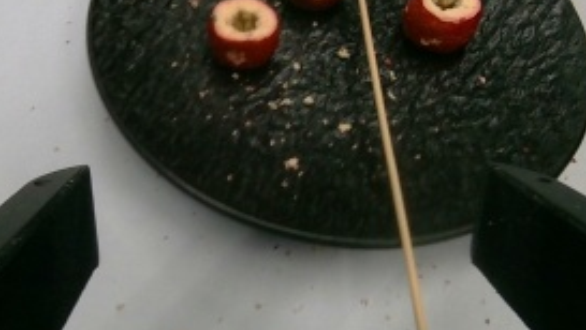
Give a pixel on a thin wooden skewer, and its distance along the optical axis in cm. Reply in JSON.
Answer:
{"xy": [383, 118], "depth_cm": 18.6}

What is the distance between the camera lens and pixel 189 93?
179mm

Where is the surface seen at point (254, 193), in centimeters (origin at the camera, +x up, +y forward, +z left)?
(-1.0, 15.6, 1.3)

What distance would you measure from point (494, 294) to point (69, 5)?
21.9cm

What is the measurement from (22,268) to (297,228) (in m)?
0.094

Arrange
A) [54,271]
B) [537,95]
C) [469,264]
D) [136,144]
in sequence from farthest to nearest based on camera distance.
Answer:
[537,95] → [469,264] → [136,144] → [54,271]

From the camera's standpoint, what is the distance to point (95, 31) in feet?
0.577

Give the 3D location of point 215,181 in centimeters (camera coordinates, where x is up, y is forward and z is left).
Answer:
(-0.5, 15.5, 2.6)

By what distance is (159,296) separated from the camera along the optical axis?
0.155 m

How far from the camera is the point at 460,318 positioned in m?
0.167

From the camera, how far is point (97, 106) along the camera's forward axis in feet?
0.612

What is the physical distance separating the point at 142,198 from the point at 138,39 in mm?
66

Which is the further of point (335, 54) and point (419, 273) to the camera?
point (335, 54)

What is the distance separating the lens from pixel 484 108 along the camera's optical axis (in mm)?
196

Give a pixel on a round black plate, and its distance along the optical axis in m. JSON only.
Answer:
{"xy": [520, 97], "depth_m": 0.198}

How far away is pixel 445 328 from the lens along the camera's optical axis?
16.4 cm

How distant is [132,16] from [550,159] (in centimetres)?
17.0

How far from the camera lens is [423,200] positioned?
0.166m

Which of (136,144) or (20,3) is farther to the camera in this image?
(20,3)
